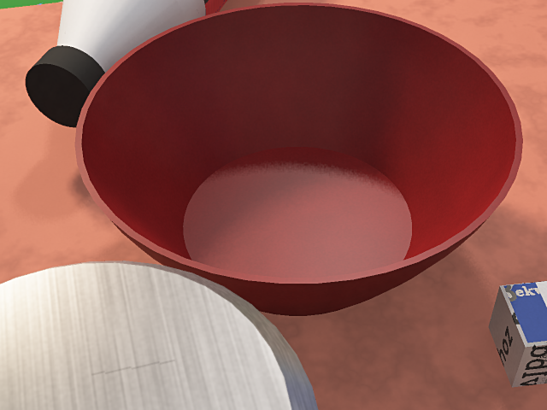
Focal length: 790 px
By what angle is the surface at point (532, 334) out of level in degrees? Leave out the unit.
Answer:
0
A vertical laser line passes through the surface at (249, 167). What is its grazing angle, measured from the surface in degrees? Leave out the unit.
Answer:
90
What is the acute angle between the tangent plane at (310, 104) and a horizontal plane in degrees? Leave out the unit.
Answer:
57
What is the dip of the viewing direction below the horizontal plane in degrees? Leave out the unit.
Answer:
44
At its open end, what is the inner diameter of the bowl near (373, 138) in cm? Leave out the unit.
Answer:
13.9
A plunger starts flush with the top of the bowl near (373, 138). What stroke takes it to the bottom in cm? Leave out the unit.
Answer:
4.9
